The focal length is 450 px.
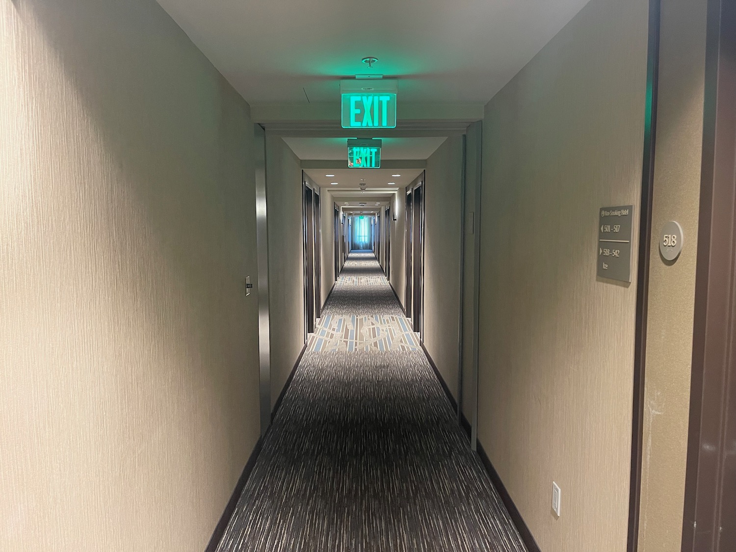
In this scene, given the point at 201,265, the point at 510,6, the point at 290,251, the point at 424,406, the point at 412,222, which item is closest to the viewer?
the point at 510,6

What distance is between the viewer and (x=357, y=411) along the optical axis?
391cm

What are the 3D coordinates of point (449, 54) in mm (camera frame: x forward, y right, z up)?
(2139, 388, 1061)

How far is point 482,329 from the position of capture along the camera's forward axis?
313cm

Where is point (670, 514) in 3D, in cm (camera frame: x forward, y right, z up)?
(125, 84, -67)

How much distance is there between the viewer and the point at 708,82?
1.09 m

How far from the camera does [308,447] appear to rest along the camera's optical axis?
3.26 meters

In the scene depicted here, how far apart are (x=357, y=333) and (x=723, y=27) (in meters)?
5.97

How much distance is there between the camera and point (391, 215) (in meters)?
11.4

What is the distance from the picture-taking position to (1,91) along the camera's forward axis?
3.07 feet

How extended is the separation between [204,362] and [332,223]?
31.0 ft

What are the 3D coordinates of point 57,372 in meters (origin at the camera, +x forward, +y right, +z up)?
(1.10, -0.77, -0.24)

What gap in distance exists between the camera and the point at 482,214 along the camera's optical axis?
311 cm

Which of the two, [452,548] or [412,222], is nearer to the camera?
[452,548]

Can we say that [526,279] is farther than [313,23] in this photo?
Yes

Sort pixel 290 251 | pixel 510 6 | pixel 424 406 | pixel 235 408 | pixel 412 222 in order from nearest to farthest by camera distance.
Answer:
pixel 510 6
pixel 235 408
pixel 424 406
pixel 290 251
pixel 412 222

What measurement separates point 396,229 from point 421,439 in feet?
23.9

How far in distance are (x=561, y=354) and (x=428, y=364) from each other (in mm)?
3422

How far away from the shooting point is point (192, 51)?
1984 millimetres

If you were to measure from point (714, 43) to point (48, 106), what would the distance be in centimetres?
161

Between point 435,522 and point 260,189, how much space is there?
95.2 inches

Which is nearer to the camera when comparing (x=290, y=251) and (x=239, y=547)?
(x=239, y=547)

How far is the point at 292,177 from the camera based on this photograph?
5043mm
